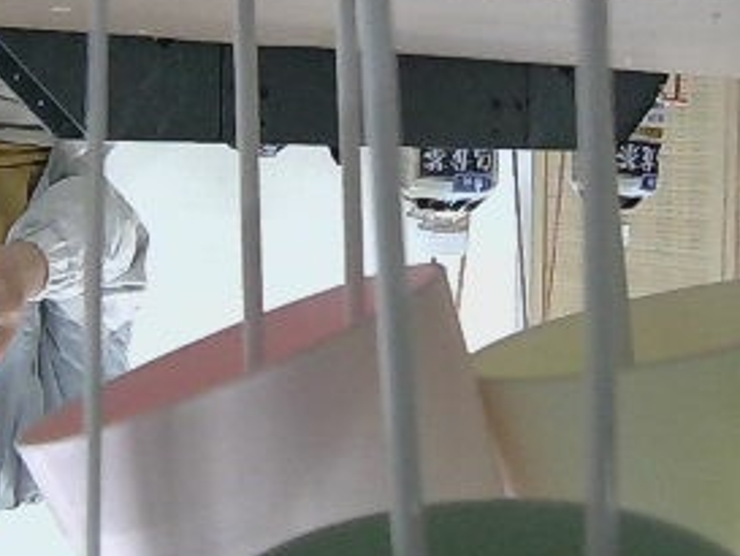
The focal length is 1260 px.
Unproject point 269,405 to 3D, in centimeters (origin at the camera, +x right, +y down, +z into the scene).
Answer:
(-1.4, 1.8, 17.9)

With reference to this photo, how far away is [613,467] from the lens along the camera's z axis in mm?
140

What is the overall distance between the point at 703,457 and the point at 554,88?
49.5 cm

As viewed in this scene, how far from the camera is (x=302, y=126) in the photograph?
598 millimetres

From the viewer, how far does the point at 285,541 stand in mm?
184

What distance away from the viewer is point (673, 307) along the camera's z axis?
10.35 inches

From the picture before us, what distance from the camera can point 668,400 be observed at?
198 mm

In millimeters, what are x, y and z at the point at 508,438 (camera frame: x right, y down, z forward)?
(24, 27, 217)

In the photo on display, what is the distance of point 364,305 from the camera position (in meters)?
0.229

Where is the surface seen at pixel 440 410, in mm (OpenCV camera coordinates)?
(11, 20, 198)

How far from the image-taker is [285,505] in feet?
0.598

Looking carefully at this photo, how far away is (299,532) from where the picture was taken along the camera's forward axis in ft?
0.604

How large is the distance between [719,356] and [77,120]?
0.390m

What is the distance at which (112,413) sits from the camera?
219 millimetres

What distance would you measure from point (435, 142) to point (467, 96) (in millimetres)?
30
